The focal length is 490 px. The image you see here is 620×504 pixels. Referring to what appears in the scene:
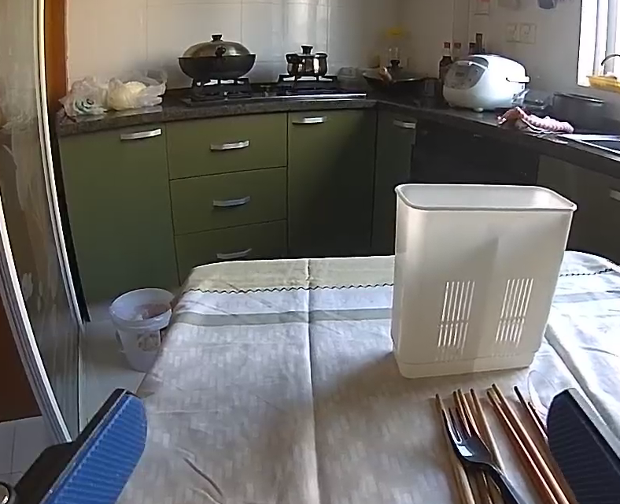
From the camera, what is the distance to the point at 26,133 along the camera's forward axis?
3.688ft

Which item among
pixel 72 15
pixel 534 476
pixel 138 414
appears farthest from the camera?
pixel 72 15

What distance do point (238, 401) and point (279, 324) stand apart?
12.3cm

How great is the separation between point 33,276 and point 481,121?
1.34m

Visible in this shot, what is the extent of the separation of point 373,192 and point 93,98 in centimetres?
124.6

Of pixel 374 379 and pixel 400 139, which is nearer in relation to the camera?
pixel 374 379

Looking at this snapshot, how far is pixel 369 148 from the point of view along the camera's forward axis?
6.578 feet

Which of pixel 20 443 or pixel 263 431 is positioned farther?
pixel 20 443

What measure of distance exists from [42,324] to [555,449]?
3.956 feet

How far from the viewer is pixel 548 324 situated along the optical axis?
47.4cm

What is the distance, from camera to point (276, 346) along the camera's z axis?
0.46m

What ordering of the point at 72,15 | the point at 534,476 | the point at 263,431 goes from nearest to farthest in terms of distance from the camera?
the point at 534,476, the point at 263,431, the point at 72,15

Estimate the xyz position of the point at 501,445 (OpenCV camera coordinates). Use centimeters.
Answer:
(14.3, 14.6, 32.4)

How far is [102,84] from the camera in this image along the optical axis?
5.625 ft

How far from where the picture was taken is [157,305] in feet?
5.43

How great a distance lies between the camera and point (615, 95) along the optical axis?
4.723ft

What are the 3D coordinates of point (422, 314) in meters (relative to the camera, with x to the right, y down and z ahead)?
(0.089, 0.050, 0.379)

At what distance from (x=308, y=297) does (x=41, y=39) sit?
1354 millimetres

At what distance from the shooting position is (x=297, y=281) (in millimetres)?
586

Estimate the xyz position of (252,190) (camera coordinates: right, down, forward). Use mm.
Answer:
(-225, -239, 1886)

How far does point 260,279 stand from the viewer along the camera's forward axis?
0.59 meters

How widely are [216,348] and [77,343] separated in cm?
137.4

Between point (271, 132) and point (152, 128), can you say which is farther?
point (271, 132)
